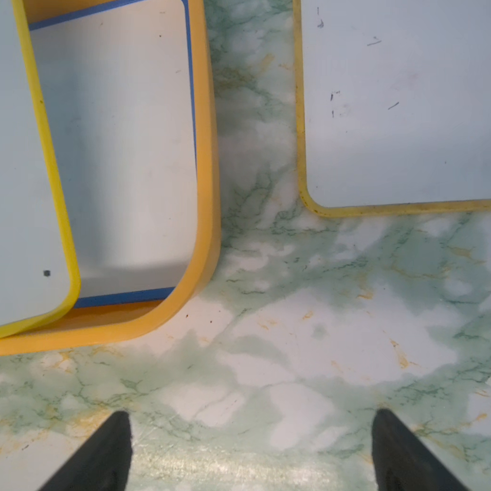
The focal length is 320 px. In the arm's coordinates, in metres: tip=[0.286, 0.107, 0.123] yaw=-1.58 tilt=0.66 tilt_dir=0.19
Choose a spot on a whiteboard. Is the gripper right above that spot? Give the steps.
Whiteboard: at (479, 90)
Going straight down, the gripper lands at: (267, 366)
Gap right in the picture ≈ 0.136 m
Gap up in the picture ≈ 0.163 m
Picture right, in the arm's axes = (cos(yaw), sin(yaw)) = (cos(-1.58), sin(-1.58)) = (-0.009, -1.000)
Picture up, in the arm's axes = (-sin(yaw), cos(yaw)) = (1.000, -0.009)
Move = gap right × picture right + gap up × picture up = 0.136 × (-0.009, -1.000) + 0.163 × (1.000, -0.009) = (0.162, -0.137) m
Goal = tip + move = (0.286, 0.107) + (0.162, -0.137) = (0.448, -0.030) m
Distance to move = √(0.162² + (-0.137)²) = 0.212 m
Lined up (within 0.02 m)? 0.212 ≥ 0.02, so no
